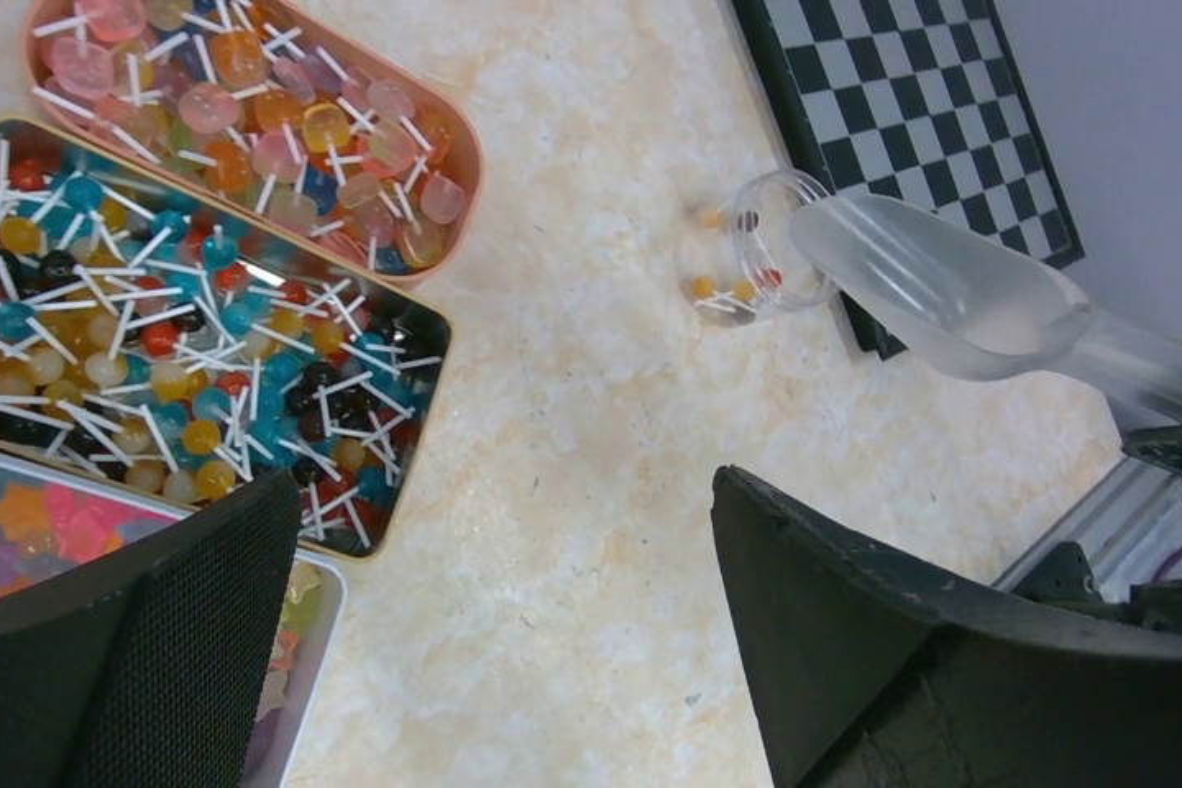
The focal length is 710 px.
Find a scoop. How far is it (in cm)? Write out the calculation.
Position in the image: (984, 311)
Opposite edges: (964, 378), (1019, 255)
Size in pixels = √((1019 − 964)² + (378 − 255)²) = 135 px
Physical size ≈ 5.3 cm
Distance from the camera = focal length × physical size ÷ size in pixels = 710 × 5.3 ÷ 135 = 27.9 cm
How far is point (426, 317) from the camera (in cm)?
32.4
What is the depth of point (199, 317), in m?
0.304
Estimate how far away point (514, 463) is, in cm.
37.6
